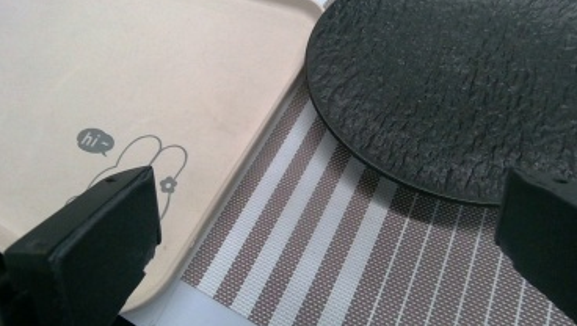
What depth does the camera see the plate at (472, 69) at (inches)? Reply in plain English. Relative to the camera, the plate at (472, 69) sits at a depth of 9.1 inches.
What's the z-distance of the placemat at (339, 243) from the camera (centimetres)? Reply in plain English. Along the camera's viewing axis, the placemat at (339, 243) is 19.7 centimetres out.
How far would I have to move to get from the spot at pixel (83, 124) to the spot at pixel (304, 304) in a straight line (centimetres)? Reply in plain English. The distance from the spot at pixel (83, 124) to the spot at pixel (304, 304) is 20.6 centimetres.
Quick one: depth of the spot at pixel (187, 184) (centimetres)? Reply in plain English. Along the camera's viewing axis, the spot at pixel (187, 184) is 22.3 centimetres out.
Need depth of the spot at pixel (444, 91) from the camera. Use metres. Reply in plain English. Looking through the camera, the spot at pixel (444, 91) is about 0.226 metres away.
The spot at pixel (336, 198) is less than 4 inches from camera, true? No
